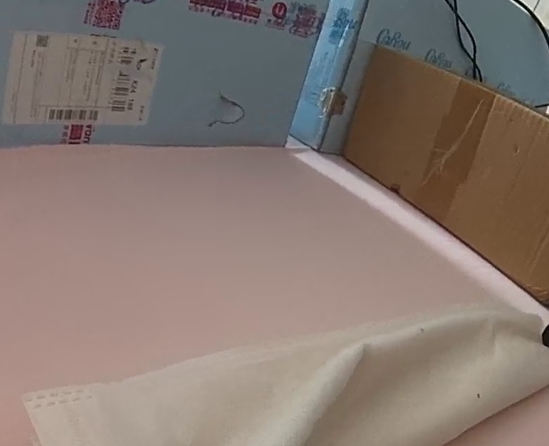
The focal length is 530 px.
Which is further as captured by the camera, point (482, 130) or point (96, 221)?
point (482, 130)

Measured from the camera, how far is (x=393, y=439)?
0.582 feet

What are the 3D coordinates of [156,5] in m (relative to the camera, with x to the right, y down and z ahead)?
(-0.093, -0.185, 0.408)

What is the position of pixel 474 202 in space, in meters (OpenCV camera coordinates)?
(0.182, -0.024, 0.463)

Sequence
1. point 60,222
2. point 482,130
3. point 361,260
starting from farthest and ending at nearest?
point 482,130 → point 361,260 → point 60,222

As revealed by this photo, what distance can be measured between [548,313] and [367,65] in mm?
333

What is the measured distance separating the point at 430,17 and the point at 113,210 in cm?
46.5

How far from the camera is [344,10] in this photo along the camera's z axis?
22.10 inches

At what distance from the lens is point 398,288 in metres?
0.34

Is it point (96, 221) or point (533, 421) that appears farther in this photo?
point (96, 221)

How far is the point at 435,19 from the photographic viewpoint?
600 mm

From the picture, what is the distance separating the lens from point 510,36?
0.69 meters

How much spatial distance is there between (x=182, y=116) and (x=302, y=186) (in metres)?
0.13

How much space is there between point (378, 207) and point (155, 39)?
0.25 meters

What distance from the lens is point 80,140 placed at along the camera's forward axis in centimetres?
42.1

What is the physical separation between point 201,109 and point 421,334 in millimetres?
332

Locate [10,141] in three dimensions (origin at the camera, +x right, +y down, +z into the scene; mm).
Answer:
(-205, -73, 380)

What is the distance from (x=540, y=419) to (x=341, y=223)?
0.22 meters

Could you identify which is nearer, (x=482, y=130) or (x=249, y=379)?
(x=249, y=379)

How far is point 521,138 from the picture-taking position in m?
0.42

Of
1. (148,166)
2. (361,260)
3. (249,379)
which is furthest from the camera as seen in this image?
(148,166)

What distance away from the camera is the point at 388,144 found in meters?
0.56

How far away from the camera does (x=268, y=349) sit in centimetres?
22.0
